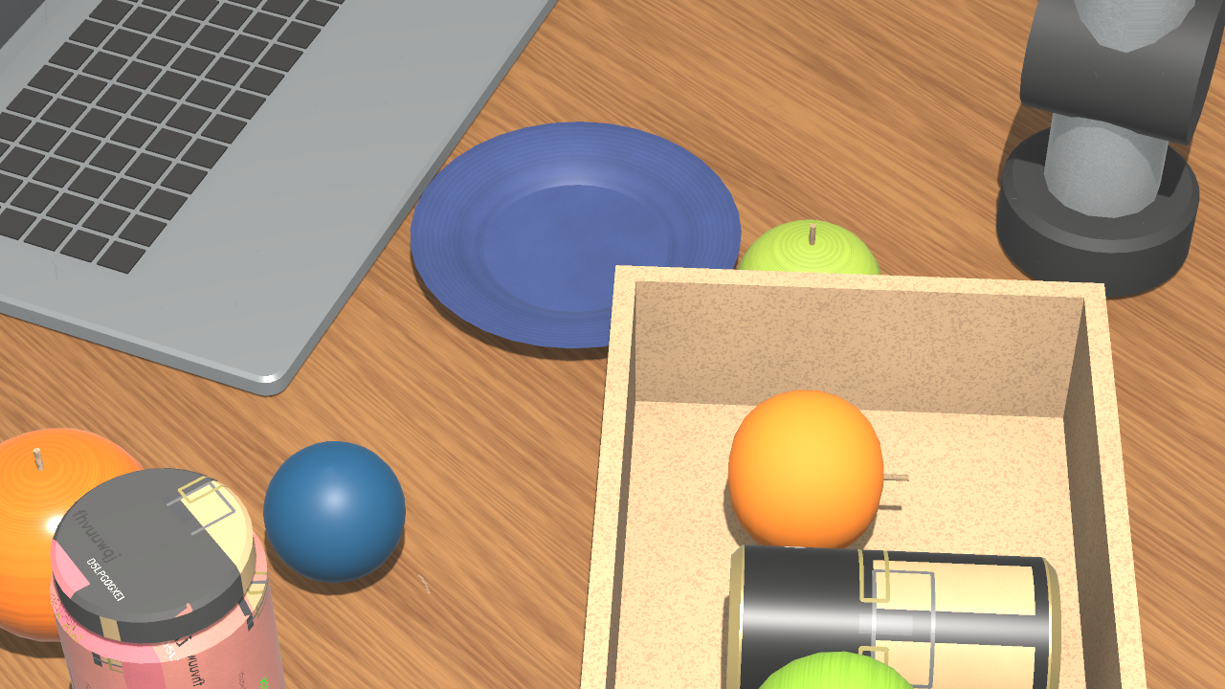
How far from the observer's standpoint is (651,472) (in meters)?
1.09

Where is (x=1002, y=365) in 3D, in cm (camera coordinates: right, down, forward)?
(16.3, 0.9, 109.2)

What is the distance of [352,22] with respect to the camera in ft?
4.23

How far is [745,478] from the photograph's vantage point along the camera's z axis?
1025 mm

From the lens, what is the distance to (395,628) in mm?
1039

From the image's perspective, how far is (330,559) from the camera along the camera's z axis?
102.2 centimetres

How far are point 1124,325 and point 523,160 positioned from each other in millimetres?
286

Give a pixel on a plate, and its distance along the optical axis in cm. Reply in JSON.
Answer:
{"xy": [565, 227], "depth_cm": 119.6}

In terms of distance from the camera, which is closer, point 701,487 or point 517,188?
point 701,487

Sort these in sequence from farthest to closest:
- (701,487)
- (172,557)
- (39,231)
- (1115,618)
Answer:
(39,231) → (701,487) → (1115,618) → (172,557)

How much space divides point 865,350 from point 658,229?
145 millimetres

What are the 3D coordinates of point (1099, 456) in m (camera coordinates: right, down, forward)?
(0.187, 0.043, 1.002)

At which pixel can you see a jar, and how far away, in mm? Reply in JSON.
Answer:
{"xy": [164, 588], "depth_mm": 863}

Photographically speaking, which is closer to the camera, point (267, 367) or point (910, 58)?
point (267, 367)

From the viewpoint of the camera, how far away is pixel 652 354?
43.30 inches

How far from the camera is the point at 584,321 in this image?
1.15m

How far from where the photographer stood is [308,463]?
102.6cm

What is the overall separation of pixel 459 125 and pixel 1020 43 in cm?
28.4

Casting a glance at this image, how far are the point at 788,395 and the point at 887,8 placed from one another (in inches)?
13.44
